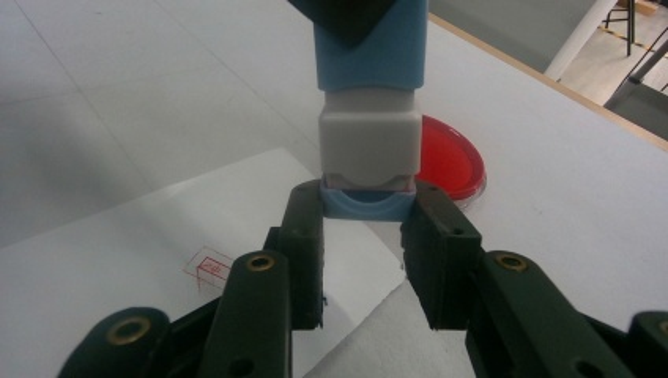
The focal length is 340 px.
What distance separates the white paper sheet @ (205,229) from the camera? Use cm.

About 14.9 centimeters from the camera.

Please report the distance between the lens and the spot at pixel (336,40). Use cm.

Depth: 7.4 centimeters.

Please give distance of the white paper sheet @ (205,229) from the spot at pixel (372,142). Use cm.

It comes to 9.8 centimeters.

Tell me how far it is between the spot at pixel (137,289) and the spot at pixel (336,40). Use cm.

Just about 11.2 centimeters.

